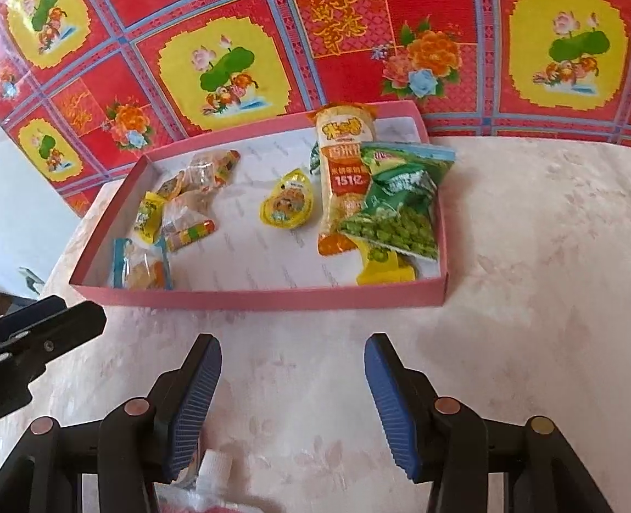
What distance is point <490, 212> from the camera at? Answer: 21 centimetres
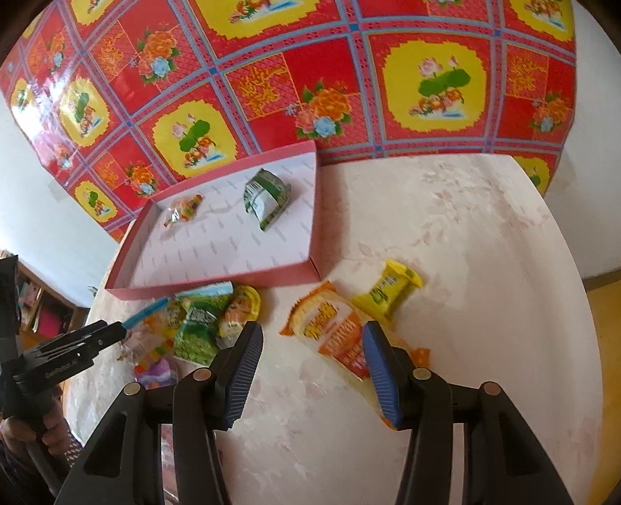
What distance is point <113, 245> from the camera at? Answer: 50 centimetres
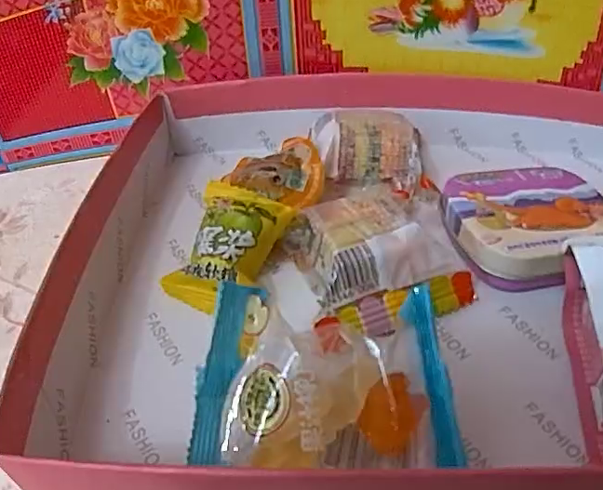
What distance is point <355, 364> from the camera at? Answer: 13 centimetres
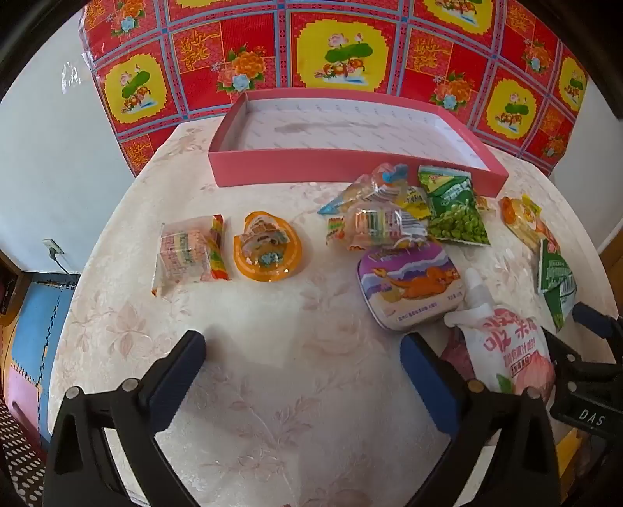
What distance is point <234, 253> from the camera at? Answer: 13 centimetres
